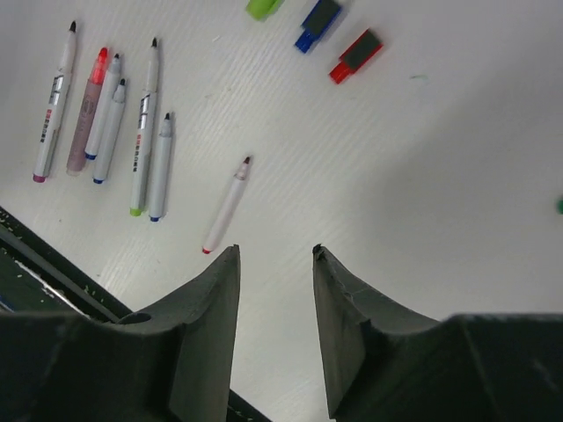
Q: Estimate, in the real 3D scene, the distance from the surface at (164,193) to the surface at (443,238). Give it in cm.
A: 21 centimeters
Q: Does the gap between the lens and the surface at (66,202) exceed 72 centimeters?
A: no
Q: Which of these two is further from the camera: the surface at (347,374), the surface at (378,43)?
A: the surface at (378,43)
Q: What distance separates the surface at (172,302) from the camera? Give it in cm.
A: 9 centimeters
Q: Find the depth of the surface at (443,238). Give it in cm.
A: 24 centimeters
